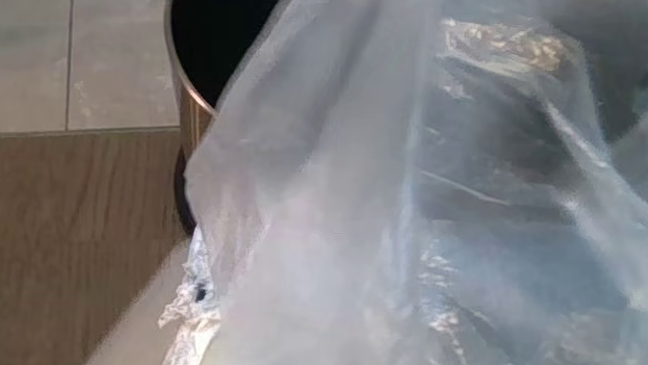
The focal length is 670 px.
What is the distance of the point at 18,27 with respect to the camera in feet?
2.60

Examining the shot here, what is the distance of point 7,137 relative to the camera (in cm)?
73.3

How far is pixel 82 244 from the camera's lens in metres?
0.70

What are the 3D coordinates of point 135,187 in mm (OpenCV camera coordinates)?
(-212, 6, 732)

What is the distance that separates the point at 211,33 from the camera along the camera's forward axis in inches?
20.83

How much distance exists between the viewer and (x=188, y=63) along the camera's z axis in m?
0.49

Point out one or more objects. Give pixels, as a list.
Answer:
- trash bag (430, 289)

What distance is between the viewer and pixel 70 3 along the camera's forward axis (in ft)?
2.67

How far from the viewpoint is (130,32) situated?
2.656 ft

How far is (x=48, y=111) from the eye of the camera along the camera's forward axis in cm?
75.3
